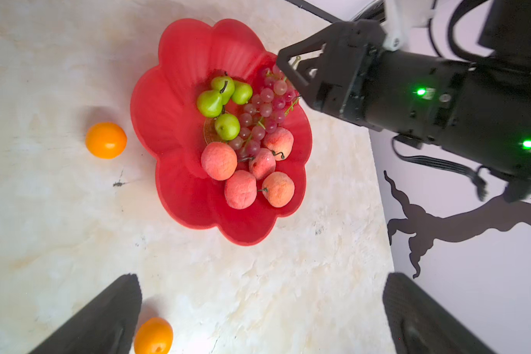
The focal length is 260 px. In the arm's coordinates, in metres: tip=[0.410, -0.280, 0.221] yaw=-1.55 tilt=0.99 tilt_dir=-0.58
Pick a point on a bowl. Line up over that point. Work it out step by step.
Bowl: at (198, 48)
Where the gripper would land: (111, 254)
Gap right in the image ≈ 0.050 m
Gap up in the image ≈ 0.211 m
Image right, in the arm's axes = (cos(yaw), sin(yaw)) = (cos(-1.55), sin(-1.55)) = (0.021, -1.000)
Image up, in the arm's axes = (-sin(yaw), cos(yaw)) = (1.000, 0.021)
Move = gap right · image right + gap up · image up = 0.050 · (0.021, -1.000) + 0.211 · (1.000, 0.021) = (0.212, -0.046) m
New position = tip + move = (0.410, -0.280) + (0.212, -0.046) = (0.622, -0.326) m
Length of the move = √(0.212² + (-0.046)²) = 0.217 m
Lined up already (within 0.02 m)? 0.217 ≥ 0.02, so no
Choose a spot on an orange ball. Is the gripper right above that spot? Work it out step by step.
Orange ball: at (105, 137)
Where the gripper would land: (111, 254)
Gap right in the image ≈ -0.027 m
Gap up in the image ≈ 0.095 m
Image right, in the arm's axes = (cos(yaw), sin(yaw)) = (cos(-1.55), sin(-1.55)) = (0.021, -1.000)
Image up, in the arm's axes = (-sin(yaw), cos(yaw)) = (1.000, 0.021)
Move = gap right · image right + gap up · image up = -0.027 · (0.021, -1.000) + 0.095 · (1.000, 0.021) = (0.094, 0.029) m
New position = tip + move = (0.410, -0.280) + (0.094, 0.029) = (0.504, -0.251) m
Length of the move = √(0.094² + 0.029²) = 0.098 m
Lined up (within 0.02 m)? 0.098 ≥ 0.02, so no
